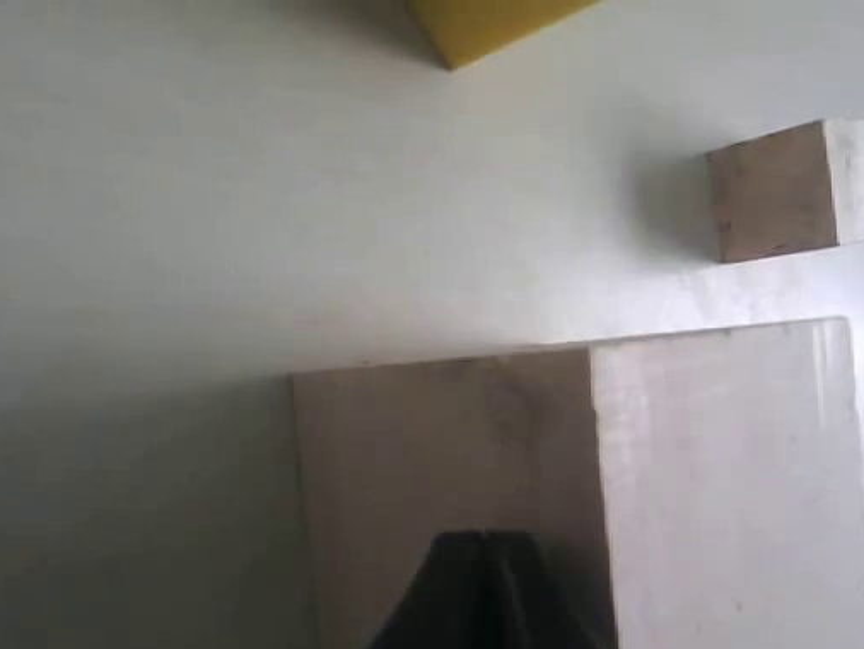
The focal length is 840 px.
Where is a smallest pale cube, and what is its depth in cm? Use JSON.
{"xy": [798, 188], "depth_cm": 26.2}
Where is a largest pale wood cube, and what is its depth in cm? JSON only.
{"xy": [680, 470], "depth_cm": 12.3}
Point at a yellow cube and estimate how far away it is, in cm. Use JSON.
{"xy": [468, 29], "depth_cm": 19.0}
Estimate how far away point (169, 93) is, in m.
0.15
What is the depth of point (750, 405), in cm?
13.8
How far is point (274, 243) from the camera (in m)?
0.17
